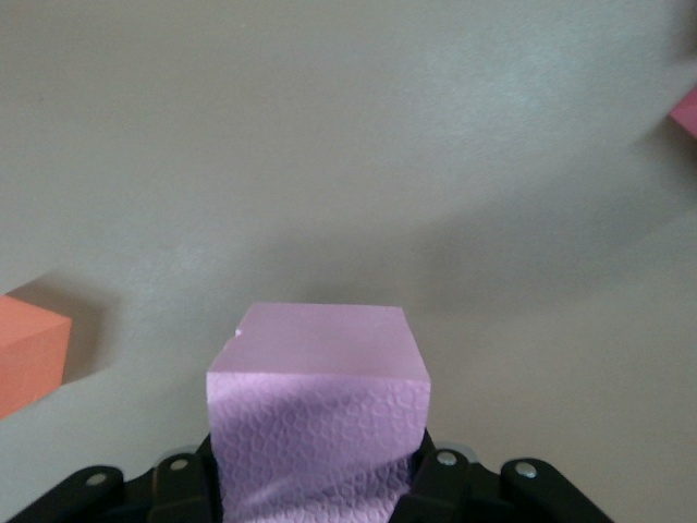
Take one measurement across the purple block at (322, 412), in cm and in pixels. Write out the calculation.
True size ≈ 6.1 cm
Endpoints: (209, 411), (425, 413)
Size in the image = √((425 - 209)² + (413 - 411)²) = 216 px
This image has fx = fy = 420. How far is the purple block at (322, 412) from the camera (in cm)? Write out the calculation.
Depth = focal length × true size / size in the image = 420 × 6.1 / 216 = 11.9 cm
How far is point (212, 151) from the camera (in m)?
0.29
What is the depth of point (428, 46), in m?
0.26
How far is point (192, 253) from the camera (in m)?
0.30
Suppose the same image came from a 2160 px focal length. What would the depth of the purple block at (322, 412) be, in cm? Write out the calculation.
Depth = focal length × true size / size in the image = 2160 × 6.1 / 216 = 61.0 cm
